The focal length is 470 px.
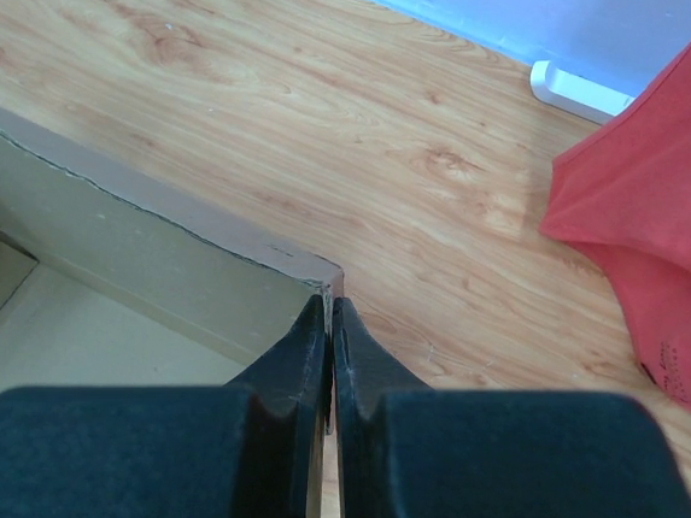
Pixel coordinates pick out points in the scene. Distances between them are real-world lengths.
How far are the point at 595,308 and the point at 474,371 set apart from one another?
5.04 inches

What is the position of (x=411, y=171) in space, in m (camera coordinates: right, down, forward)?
(0.063, -0.084, 0.450)

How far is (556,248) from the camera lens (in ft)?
1.44

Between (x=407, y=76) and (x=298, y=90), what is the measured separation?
11.4 cm

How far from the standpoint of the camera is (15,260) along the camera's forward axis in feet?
1.23

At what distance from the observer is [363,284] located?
1.352ft

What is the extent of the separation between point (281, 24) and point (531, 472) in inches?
20.97

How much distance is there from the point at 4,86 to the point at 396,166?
15.40 inches

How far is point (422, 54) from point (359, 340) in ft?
1.49

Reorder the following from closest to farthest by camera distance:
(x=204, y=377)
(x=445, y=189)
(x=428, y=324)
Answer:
1. (x=204, y=377)
2. (x=428, y=324)
3. (x=445, y=189)

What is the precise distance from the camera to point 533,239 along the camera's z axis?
43.9 cm

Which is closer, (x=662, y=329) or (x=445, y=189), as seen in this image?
(x=662, y=329)

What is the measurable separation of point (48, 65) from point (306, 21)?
0.874 feet

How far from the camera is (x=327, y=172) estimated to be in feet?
1.45

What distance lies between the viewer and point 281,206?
16.86 inches

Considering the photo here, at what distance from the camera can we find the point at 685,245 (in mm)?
313

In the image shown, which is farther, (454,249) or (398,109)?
(398,109)

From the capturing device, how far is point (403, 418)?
37mm

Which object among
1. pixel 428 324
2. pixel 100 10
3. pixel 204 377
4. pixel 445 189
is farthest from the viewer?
pixel 100 10

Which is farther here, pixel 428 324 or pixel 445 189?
pixel 445 189

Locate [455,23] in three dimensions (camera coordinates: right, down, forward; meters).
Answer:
(0.121, -0.261, 0.512)

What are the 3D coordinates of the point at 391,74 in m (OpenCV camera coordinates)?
(0.047, -0.192, 0.482)

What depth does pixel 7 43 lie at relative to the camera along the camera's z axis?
45.6cm
